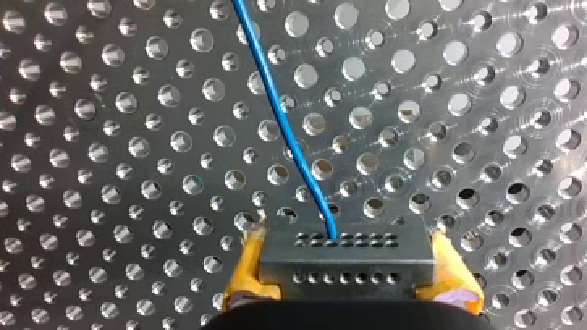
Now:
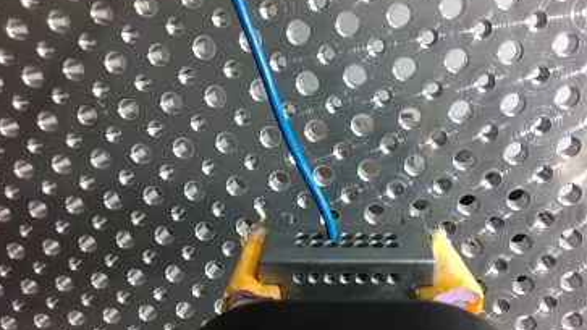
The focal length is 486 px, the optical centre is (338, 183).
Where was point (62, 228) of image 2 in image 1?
[60, 223]
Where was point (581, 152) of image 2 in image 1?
[581, 146]
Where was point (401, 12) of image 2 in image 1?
[401, 4]
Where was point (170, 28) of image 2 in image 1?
[168, 20]
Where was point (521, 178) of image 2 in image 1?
[521, 172]
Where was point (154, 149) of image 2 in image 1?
[152, 143]
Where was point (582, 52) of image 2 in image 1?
[583, 44]
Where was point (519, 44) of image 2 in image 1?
[519, 36]
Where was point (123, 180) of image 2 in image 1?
[121, 174]
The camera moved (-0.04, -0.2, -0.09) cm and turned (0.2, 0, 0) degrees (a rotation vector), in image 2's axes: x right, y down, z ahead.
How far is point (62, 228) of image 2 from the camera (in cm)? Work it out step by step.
Match in image 1: (60, 223)
Lens distortion: small
Corrected for the turn = (60, 223) rotated by (-0.2, 0, 0) degrees = (60, 225)
Disparity in y = 225 - 228 = -3 px, too small to triangulate
Depth ≈ 23.8 cm
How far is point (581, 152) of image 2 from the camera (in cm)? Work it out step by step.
Match in image 1: (581, 146)
Lens distortion: small
Corrected for the turn = (581, 146) rotated by (-0.2, 0, 0) degrees = (581, 148)
Disparity in y = 148 - 152 = -4 px, too small to triangulate
Depth ≈ 19.6 cm
